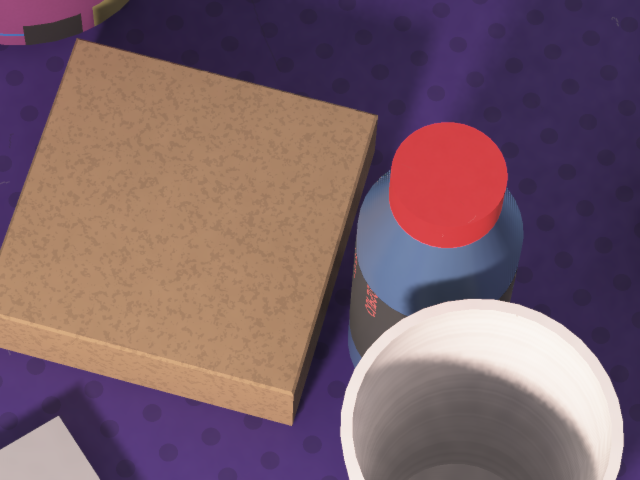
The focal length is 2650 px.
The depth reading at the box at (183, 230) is 76.9 centimetres.
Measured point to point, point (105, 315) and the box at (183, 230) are 3.5 centimetres apart.
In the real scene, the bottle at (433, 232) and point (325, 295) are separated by 9.3 centimetres, point to point.
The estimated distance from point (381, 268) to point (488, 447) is 7.6 centimetres.
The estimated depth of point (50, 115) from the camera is 78.4 centimetres.
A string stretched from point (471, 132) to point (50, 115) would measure 15.3 centimetres.
